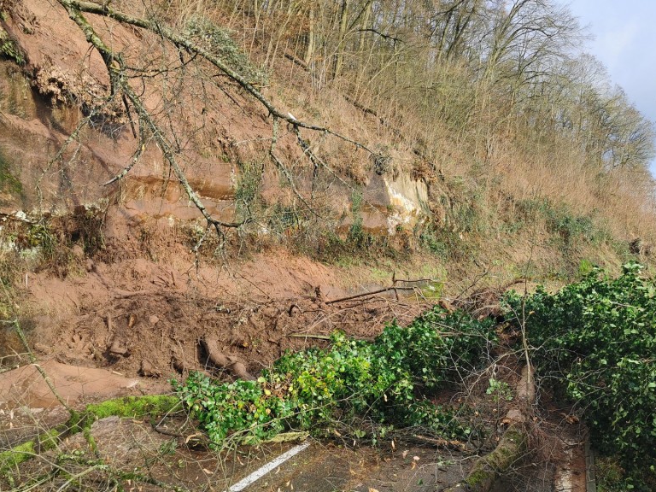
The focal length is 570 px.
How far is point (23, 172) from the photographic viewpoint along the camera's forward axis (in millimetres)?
9714

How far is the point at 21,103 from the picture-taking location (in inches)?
400

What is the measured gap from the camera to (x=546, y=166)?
30.5m

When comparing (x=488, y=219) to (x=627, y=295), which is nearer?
(x=627, y=295)

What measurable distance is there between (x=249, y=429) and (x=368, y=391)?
2.07m

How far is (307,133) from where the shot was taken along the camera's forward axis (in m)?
17.4

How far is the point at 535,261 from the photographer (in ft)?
79.2

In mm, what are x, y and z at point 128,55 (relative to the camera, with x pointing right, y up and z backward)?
(-4404, 4220, -12629)

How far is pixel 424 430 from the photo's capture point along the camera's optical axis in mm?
7246

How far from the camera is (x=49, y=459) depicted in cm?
492

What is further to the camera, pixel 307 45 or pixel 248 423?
pixel 307 45

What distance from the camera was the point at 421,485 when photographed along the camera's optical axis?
230 inches

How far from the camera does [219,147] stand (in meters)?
13.8

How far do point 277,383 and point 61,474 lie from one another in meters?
2.95

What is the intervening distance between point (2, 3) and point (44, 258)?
474 cm

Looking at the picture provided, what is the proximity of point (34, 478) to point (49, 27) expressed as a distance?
10099 millimetres

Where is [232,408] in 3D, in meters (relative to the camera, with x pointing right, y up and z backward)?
(-1.12, -1.91, -6.69)

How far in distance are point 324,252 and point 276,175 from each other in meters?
2.66

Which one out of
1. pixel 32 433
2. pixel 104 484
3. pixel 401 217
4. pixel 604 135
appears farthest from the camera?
pixel 604 135

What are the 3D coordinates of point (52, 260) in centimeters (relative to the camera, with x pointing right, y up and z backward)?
(-480, -25, -999)

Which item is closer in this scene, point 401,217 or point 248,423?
point 248,423

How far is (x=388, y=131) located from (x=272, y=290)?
32.4 feet

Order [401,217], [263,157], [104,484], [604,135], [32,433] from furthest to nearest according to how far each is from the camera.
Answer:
[604,135] > [401,217] > [263,157] > [32,433] > [104,484]
